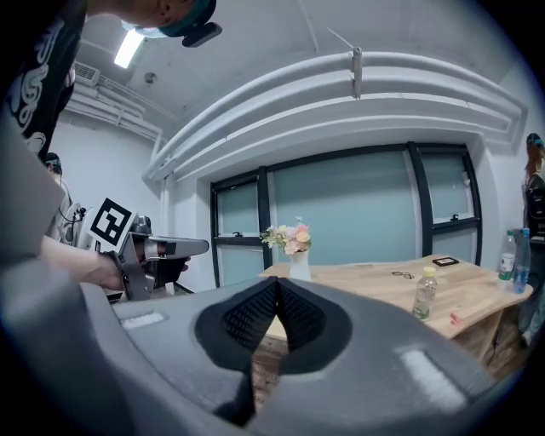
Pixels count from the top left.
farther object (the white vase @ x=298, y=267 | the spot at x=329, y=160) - The spot at x=329, y=160
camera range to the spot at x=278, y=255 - 1.48m
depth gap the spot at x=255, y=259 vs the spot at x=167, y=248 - 1.45m
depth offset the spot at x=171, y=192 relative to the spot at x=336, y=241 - 0.65m
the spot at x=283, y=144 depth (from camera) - 1.15m
